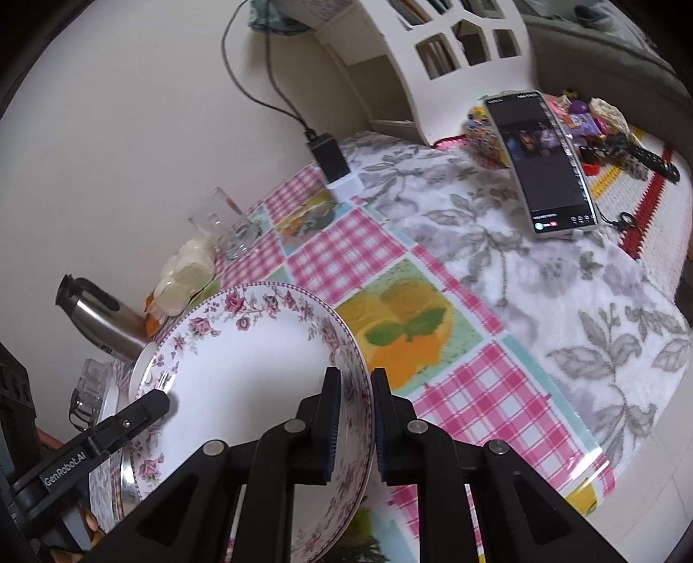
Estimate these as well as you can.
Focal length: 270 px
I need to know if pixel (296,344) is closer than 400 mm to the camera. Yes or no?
Yes

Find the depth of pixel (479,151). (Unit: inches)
Around 12.1 in

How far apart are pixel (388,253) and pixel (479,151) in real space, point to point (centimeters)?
Around 22.7 cm

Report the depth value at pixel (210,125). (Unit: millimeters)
Around 424 mm

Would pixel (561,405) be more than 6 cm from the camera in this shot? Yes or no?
Yes

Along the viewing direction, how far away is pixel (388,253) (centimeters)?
Around 27.4 cm

